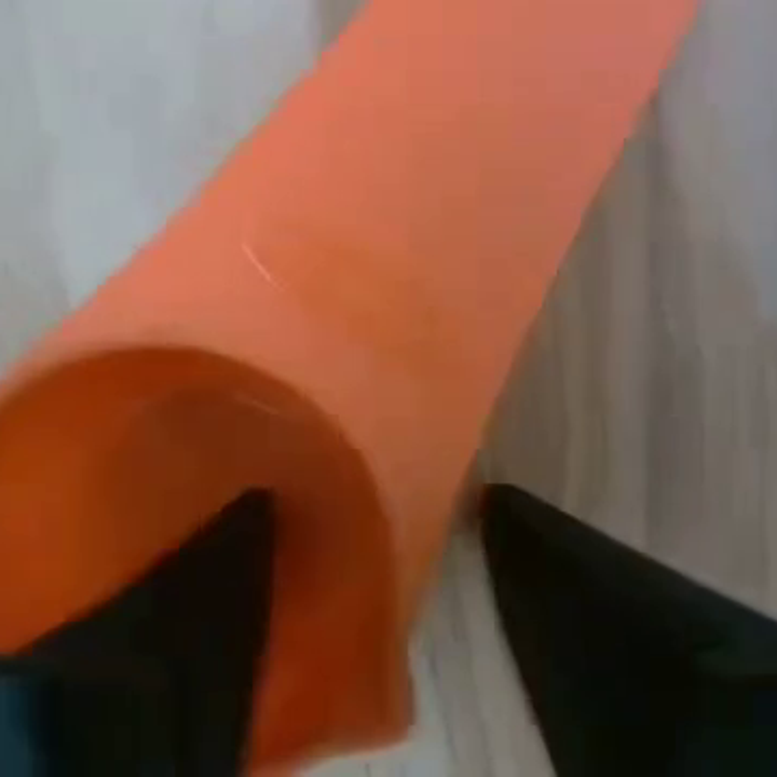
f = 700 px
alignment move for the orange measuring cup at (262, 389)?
1.7 cm to the left, 2.2 cm up
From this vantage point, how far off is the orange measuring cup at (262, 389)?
10.0 cm
